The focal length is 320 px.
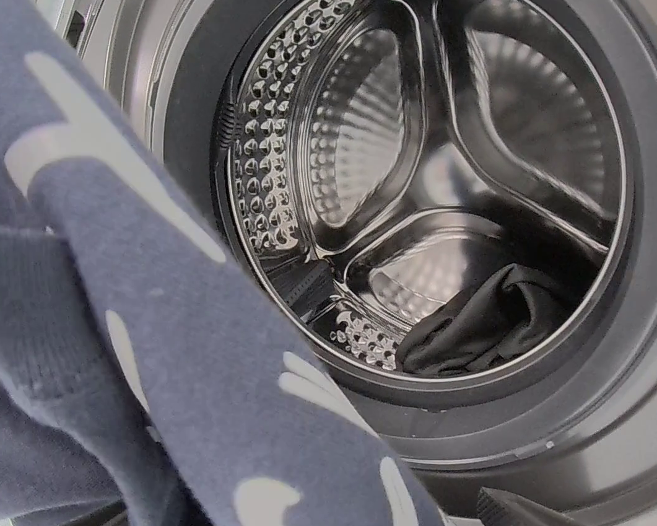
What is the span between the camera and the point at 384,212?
0.458 metres

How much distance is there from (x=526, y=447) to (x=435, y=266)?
332mm

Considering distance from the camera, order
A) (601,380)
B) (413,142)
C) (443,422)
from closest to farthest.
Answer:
(601,380) < (443,422) < (413,142)

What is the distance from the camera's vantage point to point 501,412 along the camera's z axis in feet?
0.520

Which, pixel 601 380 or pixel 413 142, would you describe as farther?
pixel 413 142

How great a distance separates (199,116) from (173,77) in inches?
1.75

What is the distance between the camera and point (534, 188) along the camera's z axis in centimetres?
34.1

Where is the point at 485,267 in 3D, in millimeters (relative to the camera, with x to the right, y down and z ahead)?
(208, 1, 408)

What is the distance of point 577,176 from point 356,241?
0.314m

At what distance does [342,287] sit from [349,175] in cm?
18.2

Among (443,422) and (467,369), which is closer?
(443,422)

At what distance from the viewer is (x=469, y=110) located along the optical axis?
13.81 inches

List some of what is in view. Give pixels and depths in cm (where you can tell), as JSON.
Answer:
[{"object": "dark garment", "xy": [481, 321], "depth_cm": 22.1}, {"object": "shirt", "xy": [95, 326]}]

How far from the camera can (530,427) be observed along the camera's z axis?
13.4 centimetres

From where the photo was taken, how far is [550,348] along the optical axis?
17.5cm

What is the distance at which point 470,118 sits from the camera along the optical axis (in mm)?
351

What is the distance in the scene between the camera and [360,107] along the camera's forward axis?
441 millimetres

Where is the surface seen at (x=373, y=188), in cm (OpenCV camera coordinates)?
(6.4, -10.7, 46.1)
